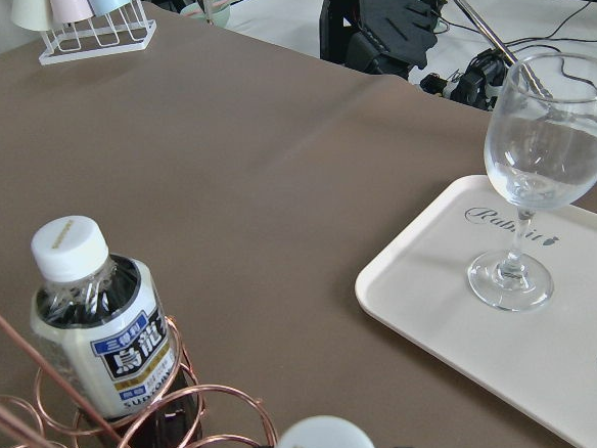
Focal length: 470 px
What's the camera's distance to the spot at [365, 154]?
59.1 cm
What distance is the spot at [374, 112] from the camera at?
66.0 cm
Tell me the distance from the viewpoint to the spot at [293, 322].
42.4 cm
Judging from the image, how far is the spot at [293, 322] from the spot at [365, 154]?
25.7 cm
Next: the spot at [424, 243] or the spot at [73, 233], which is closer to the camera?
the spot at [73, 233]
I need to know: is the spot at [187, 228] nearer the camera than the spot at [554, 177] is?
nope
